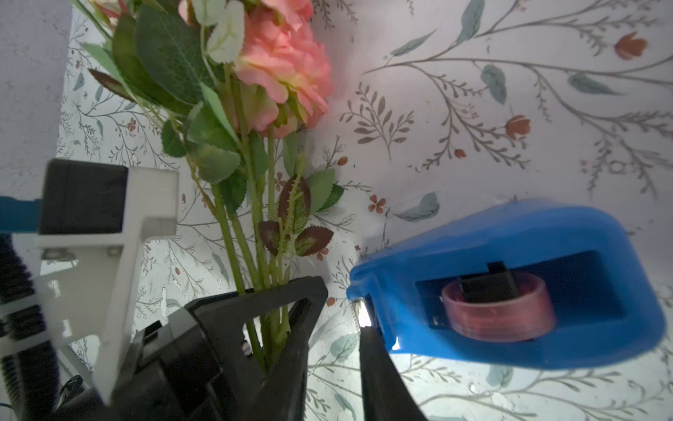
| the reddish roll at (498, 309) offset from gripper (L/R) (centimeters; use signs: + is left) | -6.0 |
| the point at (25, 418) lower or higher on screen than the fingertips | lower |
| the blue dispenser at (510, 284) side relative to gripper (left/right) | right |
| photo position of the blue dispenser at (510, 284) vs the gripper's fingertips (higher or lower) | higher |
